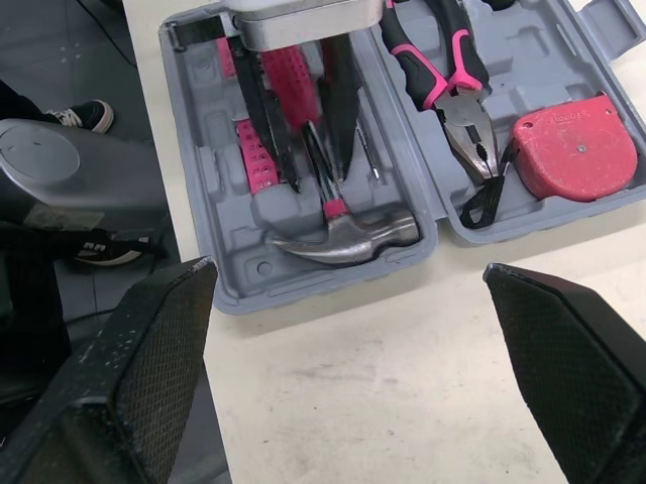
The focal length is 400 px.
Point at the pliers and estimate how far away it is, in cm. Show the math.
Position in the image: (454, 95)
Endpoints: (413, 101), (485, 68)
Span in pixels = sqrt((485 - 413)^2 + (101 - 68)^2) = 79 px
Physical span ≈ 4.7 cm
Depth = focal length * physical span / span in pixels = 400 * 4.7 / 79 = 23.8 cm
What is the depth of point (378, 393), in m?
0.197
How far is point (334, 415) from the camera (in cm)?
19.5
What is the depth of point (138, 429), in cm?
6.1
